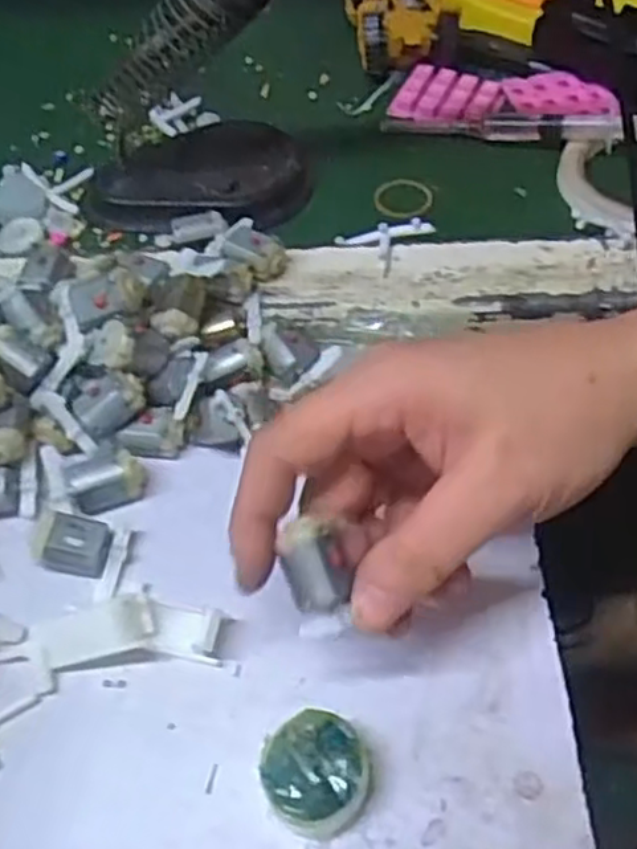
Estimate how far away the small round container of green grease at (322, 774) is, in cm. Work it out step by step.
Endpoints: (314, 709), (315, 840)
True size ≈ 4.2 cm
Apparent size = √((315 - 314)² + (840 - 709)²) = 131 px
Focal length ≈ 900 px
Distance from the camera = focal length × true size / apparent size = 900 × 4.2 / 131 = 28.9 cm
